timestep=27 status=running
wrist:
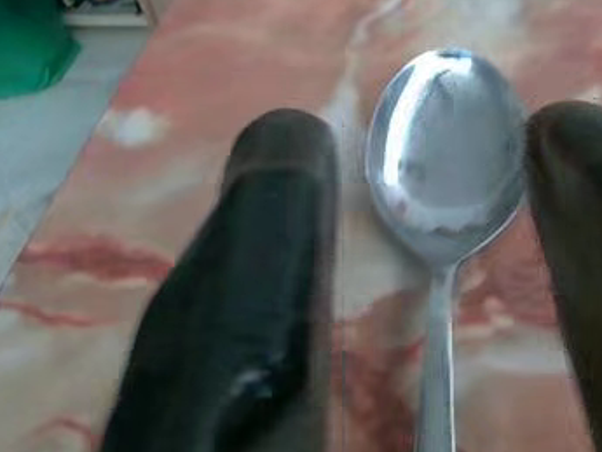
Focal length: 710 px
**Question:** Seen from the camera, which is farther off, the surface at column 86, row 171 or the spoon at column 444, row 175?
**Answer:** The surface at column 86, row 171

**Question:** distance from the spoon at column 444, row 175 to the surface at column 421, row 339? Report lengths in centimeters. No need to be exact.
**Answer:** 4 cm

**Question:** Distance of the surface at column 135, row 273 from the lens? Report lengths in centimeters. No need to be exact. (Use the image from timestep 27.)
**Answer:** 17 cm

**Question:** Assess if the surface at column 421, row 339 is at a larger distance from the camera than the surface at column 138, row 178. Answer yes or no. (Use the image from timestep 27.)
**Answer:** No

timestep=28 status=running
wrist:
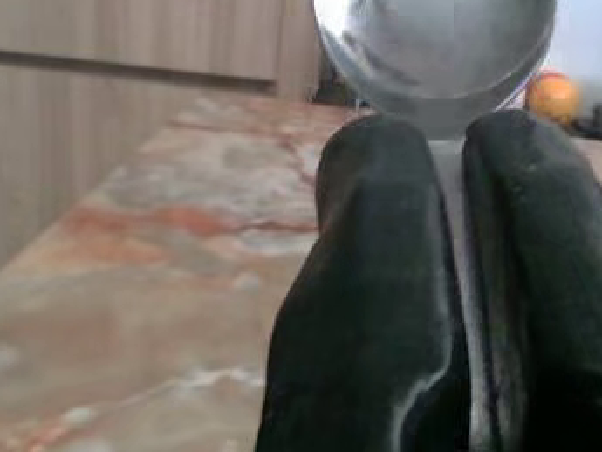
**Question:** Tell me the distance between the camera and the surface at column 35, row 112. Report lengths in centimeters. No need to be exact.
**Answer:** 99 cm

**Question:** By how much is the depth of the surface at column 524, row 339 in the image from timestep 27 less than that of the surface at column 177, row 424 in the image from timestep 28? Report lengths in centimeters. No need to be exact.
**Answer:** 19 cm

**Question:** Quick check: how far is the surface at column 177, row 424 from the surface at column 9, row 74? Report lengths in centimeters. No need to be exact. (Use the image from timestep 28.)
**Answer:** 79 cm

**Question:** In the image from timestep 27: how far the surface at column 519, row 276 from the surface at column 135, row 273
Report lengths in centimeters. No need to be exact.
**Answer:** 9 cm

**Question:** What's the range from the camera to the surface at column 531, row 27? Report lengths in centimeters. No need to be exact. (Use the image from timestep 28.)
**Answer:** 11 cm

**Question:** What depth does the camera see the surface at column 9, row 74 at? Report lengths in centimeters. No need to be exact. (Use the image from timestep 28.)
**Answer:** 97 cm

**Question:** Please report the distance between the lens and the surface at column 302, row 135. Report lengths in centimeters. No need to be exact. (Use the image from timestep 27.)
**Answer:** 9 cm

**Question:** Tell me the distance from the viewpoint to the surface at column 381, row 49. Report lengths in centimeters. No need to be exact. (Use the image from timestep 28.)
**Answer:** 11 cm

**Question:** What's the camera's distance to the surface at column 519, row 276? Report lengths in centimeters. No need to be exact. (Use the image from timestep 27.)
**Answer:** 15 cm

